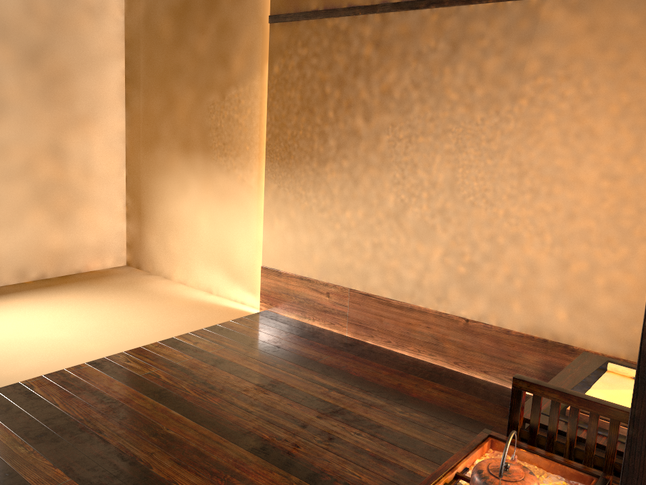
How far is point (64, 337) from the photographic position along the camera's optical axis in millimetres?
3746

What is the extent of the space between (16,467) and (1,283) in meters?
2.77

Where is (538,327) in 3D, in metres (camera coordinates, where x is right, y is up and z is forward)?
(1.11, -0.44, 3.11)

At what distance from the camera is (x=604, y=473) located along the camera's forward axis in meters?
1.91

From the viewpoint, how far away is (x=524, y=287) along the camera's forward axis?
10.3ft

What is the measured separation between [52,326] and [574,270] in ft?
10.4

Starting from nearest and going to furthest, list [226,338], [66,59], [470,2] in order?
[470,2] → [226,338] → [66,59]

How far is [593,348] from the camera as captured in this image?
9.68ft

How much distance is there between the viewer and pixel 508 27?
9.90 feet

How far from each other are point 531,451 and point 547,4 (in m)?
2.08

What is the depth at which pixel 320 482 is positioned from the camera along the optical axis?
2.31 meters

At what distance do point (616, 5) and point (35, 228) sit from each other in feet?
14.2

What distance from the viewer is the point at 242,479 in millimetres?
2302

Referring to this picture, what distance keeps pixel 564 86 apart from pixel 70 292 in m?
3.75

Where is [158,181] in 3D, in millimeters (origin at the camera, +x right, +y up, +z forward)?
(-1399, 518, 5078)

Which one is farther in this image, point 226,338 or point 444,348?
point 226,338

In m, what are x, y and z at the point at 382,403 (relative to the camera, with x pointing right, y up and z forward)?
(0.30, -0.80, 2.99)

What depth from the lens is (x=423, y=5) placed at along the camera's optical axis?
3.28 metres

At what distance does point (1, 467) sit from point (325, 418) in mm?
1335

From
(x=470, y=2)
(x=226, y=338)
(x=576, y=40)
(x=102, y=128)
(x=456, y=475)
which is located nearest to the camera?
(x=456, y=475)

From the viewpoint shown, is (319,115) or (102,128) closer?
(319,115)

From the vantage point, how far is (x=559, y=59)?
2.88 metres
